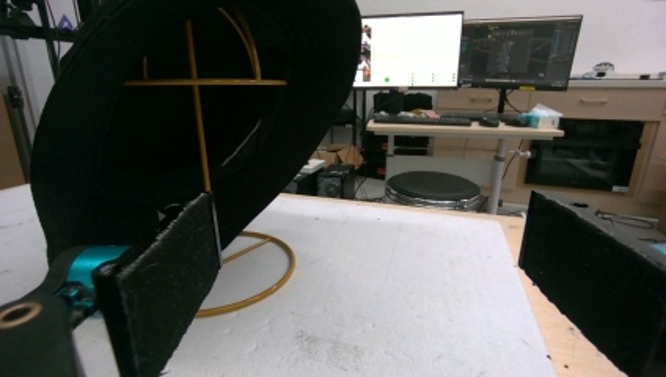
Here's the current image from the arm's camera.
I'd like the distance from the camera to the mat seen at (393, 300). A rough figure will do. 29 cm
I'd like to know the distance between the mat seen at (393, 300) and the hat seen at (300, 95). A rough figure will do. 21 cm
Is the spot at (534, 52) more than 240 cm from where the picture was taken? no
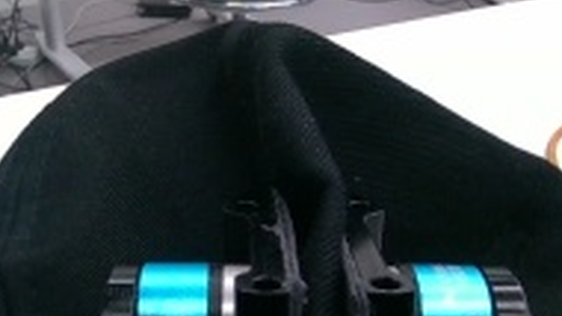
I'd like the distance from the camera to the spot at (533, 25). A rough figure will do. 56 cm
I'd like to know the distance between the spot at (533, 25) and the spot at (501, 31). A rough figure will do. 4 cm
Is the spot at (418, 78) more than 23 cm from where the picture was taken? yes
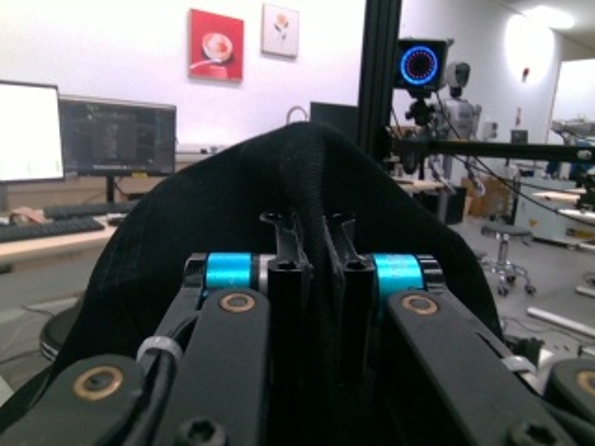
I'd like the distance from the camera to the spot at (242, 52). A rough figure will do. 338 cm
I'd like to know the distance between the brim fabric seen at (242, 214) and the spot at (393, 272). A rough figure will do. 6 cm
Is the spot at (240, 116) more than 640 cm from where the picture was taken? no
